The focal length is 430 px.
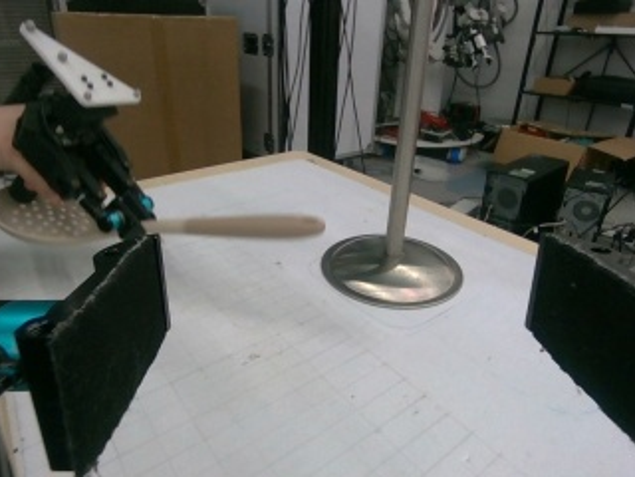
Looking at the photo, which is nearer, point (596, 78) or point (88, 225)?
point (88, 225)

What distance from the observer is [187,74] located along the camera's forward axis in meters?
1.871

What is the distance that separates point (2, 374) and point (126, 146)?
6.613 ft

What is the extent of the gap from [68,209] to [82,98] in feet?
0.434

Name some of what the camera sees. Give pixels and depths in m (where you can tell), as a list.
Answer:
- steel disc [391,271]: 0.445 m
- spoon [229,227]

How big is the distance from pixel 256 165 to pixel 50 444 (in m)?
0.734

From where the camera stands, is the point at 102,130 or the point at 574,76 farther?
the point at 574,76

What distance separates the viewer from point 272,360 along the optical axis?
336mm

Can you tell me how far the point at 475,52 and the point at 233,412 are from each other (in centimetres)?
323.7

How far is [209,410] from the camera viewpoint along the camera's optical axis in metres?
0.291

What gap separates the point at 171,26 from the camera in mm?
1765

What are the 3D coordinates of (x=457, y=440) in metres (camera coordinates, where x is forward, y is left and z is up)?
(0.279, -0.089, -0.129)

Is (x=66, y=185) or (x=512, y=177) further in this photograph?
(x=512, y=177)

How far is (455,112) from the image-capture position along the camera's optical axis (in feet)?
10.842

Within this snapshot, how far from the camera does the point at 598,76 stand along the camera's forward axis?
2.773 m

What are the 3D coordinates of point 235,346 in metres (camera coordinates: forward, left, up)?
(0.348, 0.067, -0.088)

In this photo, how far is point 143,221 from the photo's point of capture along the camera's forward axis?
14.76 inches

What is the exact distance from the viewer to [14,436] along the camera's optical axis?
0.267 meters
